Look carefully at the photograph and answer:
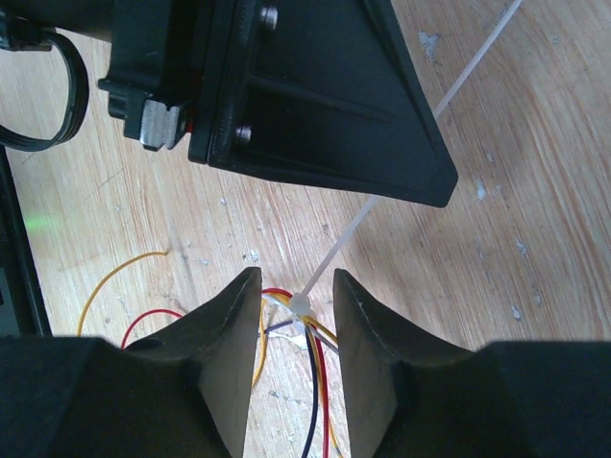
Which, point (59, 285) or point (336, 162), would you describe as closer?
point (336, 162)

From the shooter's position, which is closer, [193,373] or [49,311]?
[193,373]

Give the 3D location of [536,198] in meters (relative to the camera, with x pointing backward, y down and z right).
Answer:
(-0.146, -0.012, 0.090)

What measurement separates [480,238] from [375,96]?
0.082 metres

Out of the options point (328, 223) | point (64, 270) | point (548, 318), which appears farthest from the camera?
point (64, 270)

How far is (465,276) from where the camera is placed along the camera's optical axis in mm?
158

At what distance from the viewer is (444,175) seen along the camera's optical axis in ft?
0.410

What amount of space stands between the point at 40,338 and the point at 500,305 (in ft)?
0.523

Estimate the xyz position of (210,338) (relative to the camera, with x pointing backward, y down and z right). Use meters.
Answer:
(-0.078, 0.023, -0.020)

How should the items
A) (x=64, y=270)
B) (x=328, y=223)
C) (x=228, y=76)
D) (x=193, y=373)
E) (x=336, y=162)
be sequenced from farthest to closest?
(x=64, y=270), (x=328, y=223), (x=336, y=162), (x=228, y=76), (x=193, y=373)

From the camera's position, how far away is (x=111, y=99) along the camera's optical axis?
79 millimetres

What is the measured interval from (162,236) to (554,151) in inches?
8.12

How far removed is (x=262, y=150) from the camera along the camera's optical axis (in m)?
0.106

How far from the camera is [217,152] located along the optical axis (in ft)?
0.310

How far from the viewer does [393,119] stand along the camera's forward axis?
0.370ft

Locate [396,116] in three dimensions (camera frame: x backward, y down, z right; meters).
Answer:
(-0.113, -0.034, 0.027)

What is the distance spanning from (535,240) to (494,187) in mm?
26

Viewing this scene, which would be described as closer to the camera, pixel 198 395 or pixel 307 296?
pixel 198 395

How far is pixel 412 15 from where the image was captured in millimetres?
162

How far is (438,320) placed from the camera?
164 millimetres

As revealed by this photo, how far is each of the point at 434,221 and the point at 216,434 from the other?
0.125 metres

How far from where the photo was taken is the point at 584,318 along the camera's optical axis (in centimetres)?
14.1

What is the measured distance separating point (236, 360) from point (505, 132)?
13.3cm
